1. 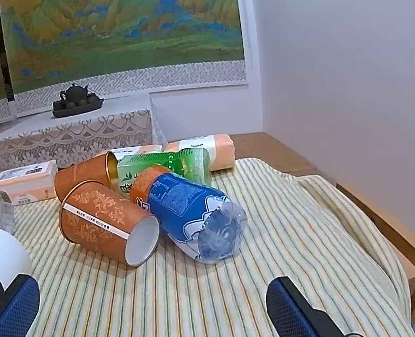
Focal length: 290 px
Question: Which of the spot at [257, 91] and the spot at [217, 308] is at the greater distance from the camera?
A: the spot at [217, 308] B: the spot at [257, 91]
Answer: B

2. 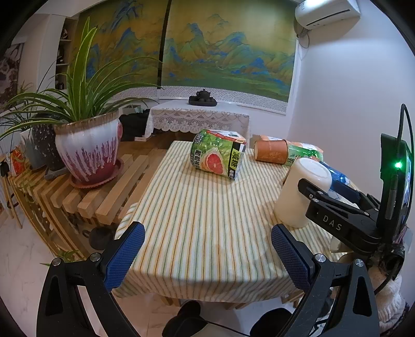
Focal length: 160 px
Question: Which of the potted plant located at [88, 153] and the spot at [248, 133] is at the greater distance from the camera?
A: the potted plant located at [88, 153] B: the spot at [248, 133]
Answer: B

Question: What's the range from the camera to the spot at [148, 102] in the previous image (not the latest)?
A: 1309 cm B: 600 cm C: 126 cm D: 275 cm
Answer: C

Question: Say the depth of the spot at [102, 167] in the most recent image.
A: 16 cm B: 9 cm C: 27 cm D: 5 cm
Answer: C

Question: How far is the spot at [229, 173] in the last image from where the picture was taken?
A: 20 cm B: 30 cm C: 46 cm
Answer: B

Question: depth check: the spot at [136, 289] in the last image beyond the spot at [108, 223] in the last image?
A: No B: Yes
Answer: A

